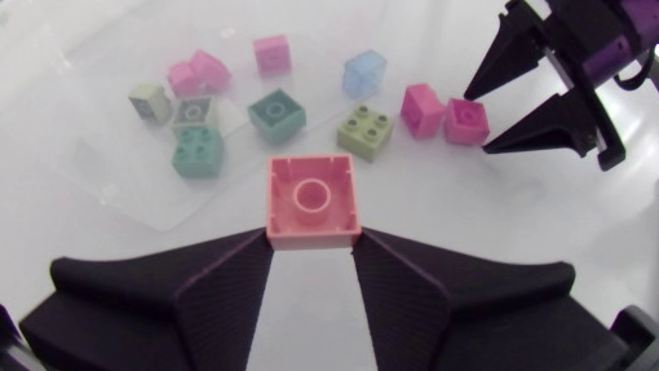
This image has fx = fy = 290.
[request] Depth reading at the spot at pixel (x=379, y=31)?
(a) 300 millimeters
(b) 144 millimeters
(c) 626 millimeters
[reply] a
[request] Work out which of the spot at pixel (x=319, y=352) and the spot at pixel (x=251, y=115) is closer to the camera.
(a) the spot at pixel (x=251, y=115)
(b) the spot at pixel (x=319, y=352)
[reply] b
[request] What's the camera's distance to the spot at pixel (x=473, y=118)?
(a) 130 millimeters
(b) 210 millimeters
[reply] b
[request] Is it the spot at pixel (x=176, y=235) or the spot at pixel (x=331, y=360) that's farther from the camera?
(a) the spot at pixel (x=176, y=235)
(b) the spot at pixel (x=331, y=360)
[reply] a
[request] Estimate the real-world distance between the spot at pixel (x=319, y=352) and the spot at pixel (x=482, y=216).
(a) 56 millimeters
(b) 89 millimeters
(c) 35 millimeters
(d) 141 millimeters
[reply] d
[request] Tell me the distance from the viewpoint to the spot at pixel (x=482, y=216).
(a) 191 millimeters
(b) 63 millimeters
(c) 132 millimeters
(d) 91 millimeters
[reply] a
